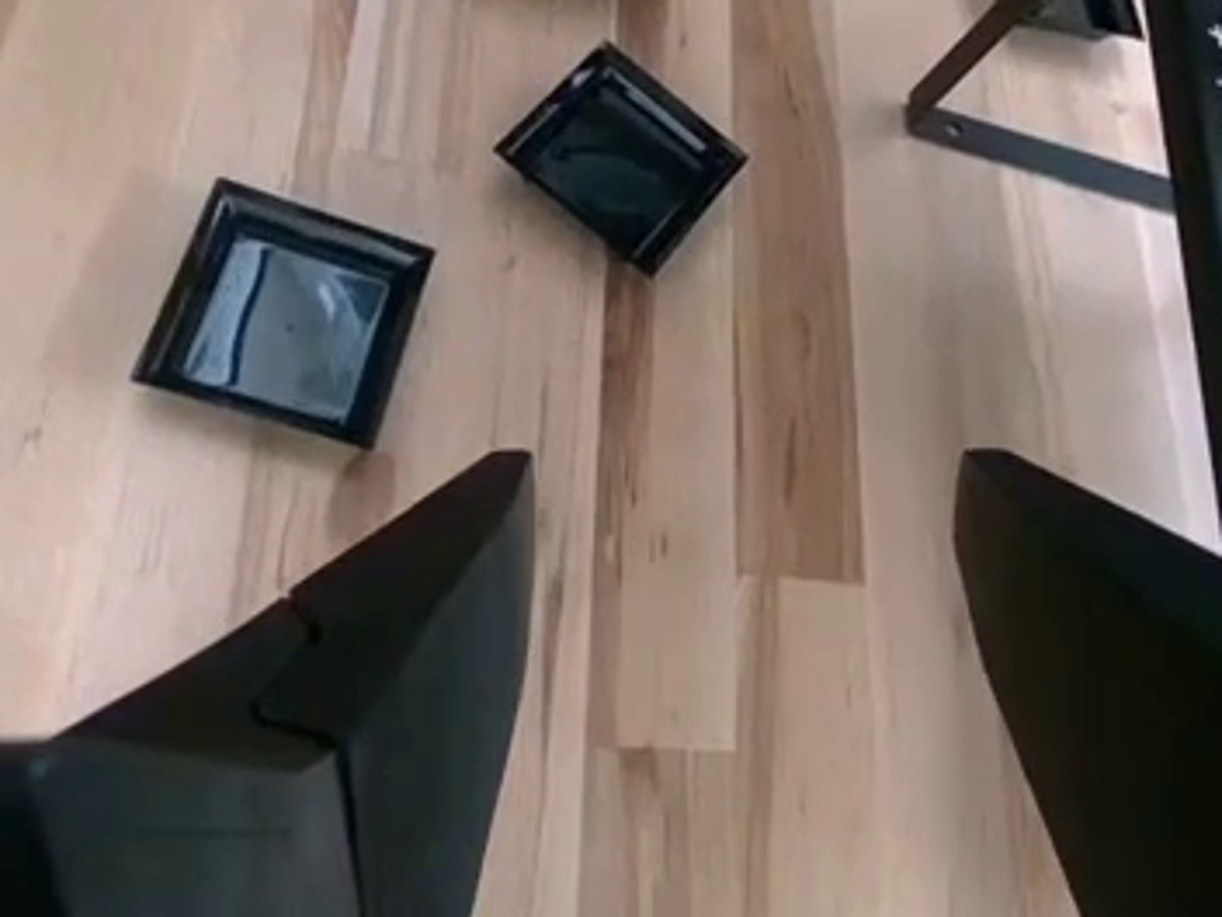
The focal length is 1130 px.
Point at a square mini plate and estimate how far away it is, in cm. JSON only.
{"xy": [282, 317], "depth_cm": 30.2}
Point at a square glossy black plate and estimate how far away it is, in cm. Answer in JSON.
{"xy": [1088, 8], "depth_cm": 47.8}
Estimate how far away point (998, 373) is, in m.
0.40
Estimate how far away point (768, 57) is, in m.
0.42
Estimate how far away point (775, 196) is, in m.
0.39
